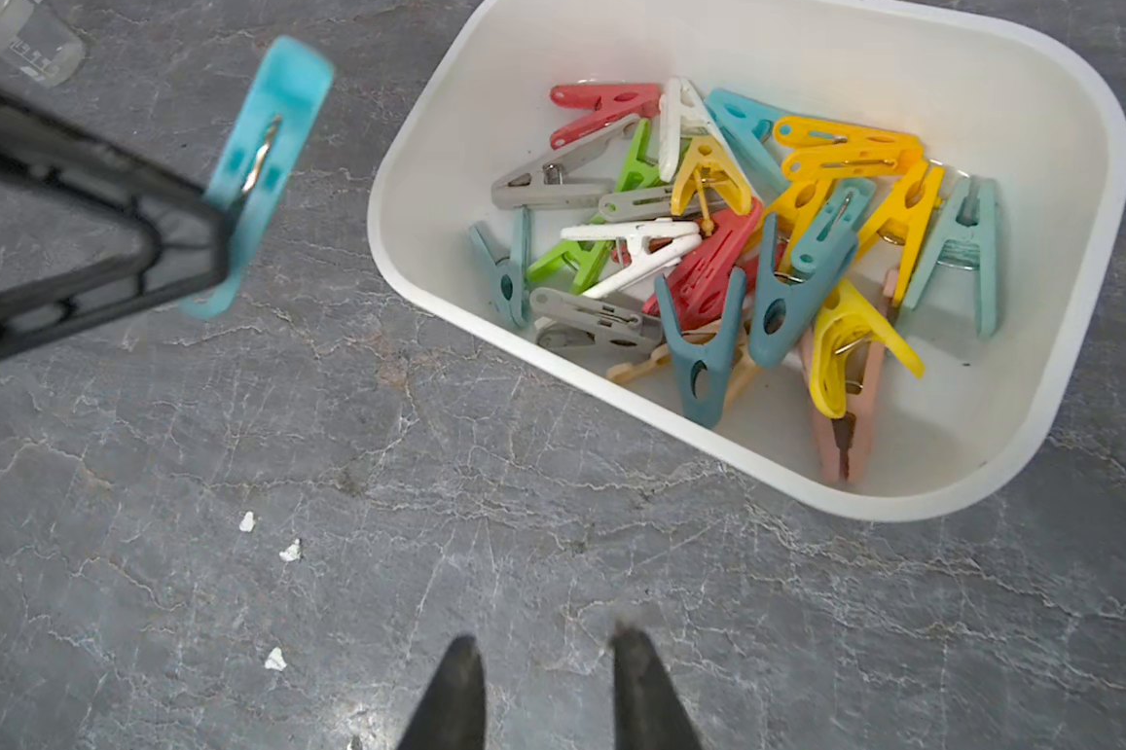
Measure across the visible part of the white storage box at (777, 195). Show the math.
Physical span ≈ 24.4 cm
Endpoints: (458, 36), (1079, 346)
Span in pixels = √((1079 − 458)² + (346 − 36)²) = 694 px
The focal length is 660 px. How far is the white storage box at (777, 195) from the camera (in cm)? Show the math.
Distance = focal length × physical span ÷ span in pixels = 660 × 24.4 ÷ 694 = 23.2 cm
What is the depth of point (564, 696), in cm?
24.4
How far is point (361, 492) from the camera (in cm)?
30.2
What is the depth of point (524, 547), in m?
0.27
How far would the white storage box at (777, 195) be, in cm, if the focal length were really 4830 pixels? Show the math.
Distance = focal length × physical span ÷ span in pixels = 4830 × 24.4 ÷ 694 = 169.8 cm
